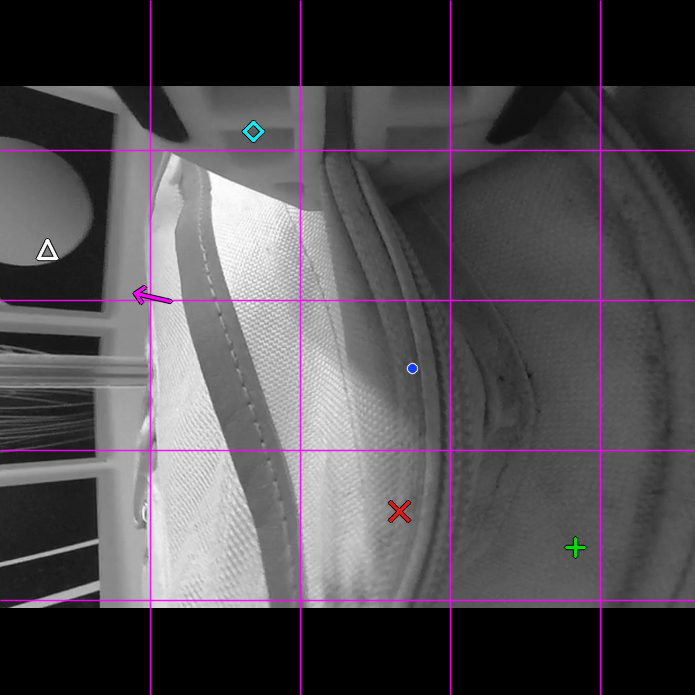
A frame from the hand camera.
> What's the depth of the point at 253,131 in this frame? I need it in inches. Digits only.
2.8
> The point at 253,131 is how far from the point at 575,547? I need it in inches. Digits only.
3.5
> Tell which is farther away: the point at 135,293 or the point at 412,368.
point at 135,293
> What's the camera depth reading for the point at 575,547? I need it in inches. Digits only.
2.8
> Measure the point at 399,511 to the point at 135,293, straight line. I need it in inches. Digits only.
30.6
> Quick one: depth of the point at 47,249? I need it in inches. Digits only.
25.7
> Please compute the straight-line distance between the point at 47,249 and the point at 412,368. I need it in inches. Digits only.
30.4
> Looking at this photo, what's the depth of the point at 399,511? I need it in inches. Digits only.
2.4
